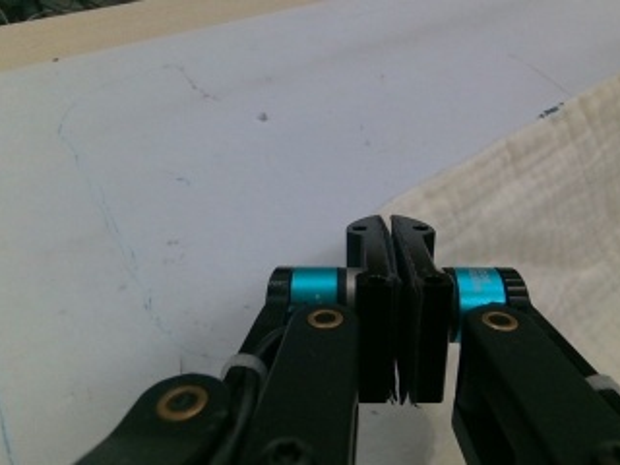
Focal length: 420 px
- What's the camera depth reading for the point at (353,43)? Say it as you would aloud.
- eleven inches
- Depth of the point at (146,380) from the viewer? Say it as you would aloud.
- six inches
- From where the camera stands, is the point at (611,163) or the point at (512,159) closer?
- the point at (512,159)
